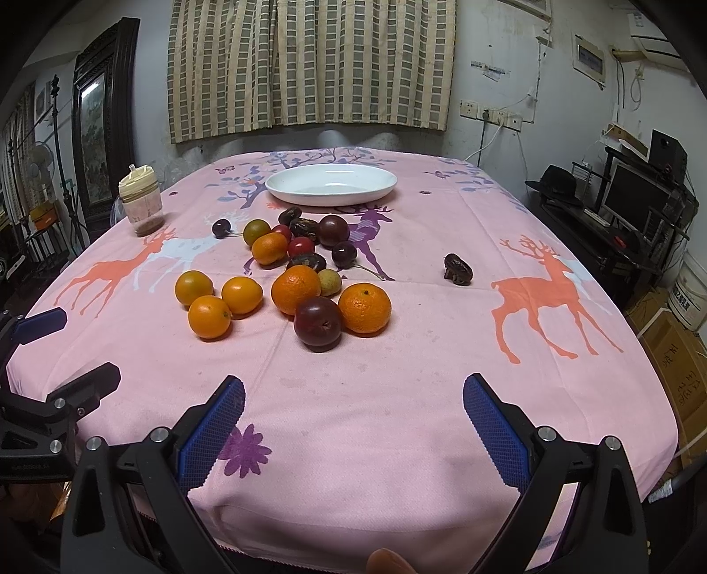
| camera depth of the spot at 347,127 | 110.7 cm |
| estimated depth of the spot at 309,279 | 22.4 cm |
| the spot at 454,97 depth from viewpoint | 96.2 cm |
| far object the spot at 446,164 vs the spot at 442,243 | the spot at 446,164 |
| sensor-to-spot at 442,226 distance | 39.1 cm |
